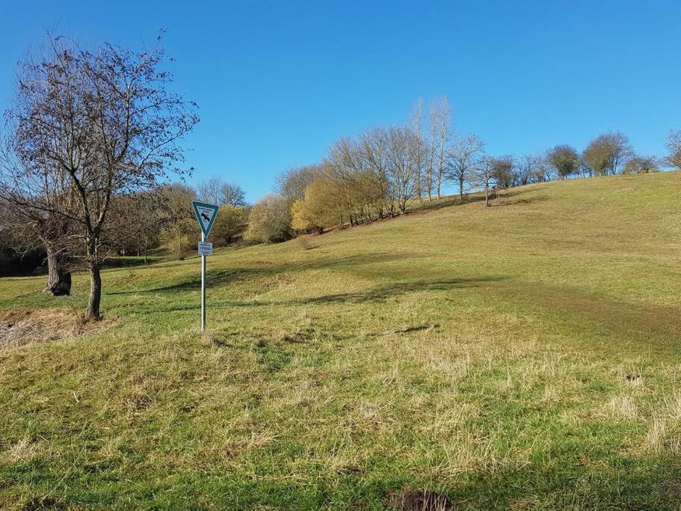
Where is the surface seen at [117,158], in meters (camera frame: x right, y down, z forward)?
(-6.88, -2.98, 13.00)

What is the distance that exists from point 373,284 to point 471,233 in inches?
959

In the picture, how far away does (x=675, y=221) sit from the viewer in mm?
38528

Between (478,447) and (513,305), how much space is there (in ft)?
32.7

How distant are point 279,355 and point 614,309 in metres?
10.7

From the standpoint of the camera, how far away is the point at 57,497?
11.5ft

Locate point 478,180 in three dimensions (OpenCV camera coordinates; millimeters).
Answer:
(19354, -10471, 59742)

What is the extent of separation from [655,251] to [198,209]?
31038 mm

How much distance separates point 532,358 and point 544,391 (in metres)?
2.02

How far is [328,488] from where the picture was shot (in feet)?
12.0

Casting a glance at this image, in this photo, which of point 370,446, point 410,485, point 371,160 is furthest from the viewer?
point 371,160

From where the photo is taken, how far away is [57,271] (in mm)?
21267

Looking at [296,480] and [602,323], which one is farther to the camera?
[602,323]

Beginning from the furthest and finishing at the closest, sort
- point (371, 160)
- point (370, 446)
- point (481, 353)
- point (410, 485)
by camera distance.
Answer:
point (371, 160) > point (481, 353) > point (370, 446) > point (410, 485)

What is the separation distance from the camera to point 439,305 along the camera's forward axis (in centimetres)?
1382

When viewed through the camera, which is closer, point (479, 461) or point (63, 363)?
point (479, 461)

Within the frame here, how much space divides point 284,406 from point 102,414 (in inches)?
94.2

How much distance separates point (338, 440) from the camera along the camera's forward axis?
186 inches

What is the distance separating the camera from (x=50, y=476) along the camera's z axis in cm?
392

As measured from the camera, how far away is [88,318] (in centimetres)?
1410

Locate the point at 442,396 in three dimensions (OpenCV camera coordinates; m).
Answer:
(1.46, 2.04, 6.14)

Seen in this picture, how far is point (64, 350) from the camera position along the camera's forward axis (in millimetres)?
8532

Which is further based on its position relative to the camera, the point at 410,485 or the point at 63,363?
the point at 63,363
